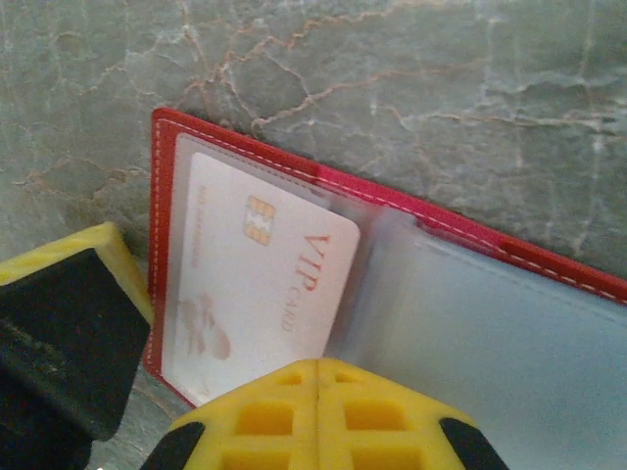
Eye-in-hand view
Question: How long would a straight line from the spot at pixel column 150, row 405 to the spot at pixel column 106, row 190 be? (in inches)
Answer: 4.0 in.

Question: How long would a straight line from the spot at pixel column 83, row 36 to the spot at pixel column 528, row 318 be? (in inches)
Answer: 6.3 in.

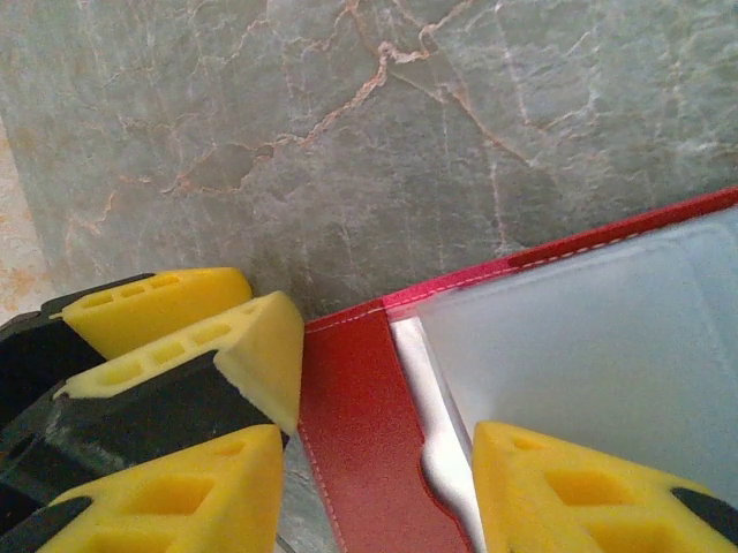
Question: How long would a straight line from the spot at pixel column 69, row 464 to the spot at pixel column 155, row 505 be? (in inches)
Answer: 1.6 in.

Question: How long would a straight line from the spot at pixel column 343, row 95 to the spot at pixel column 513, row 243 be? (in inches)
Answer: 2.3 in.

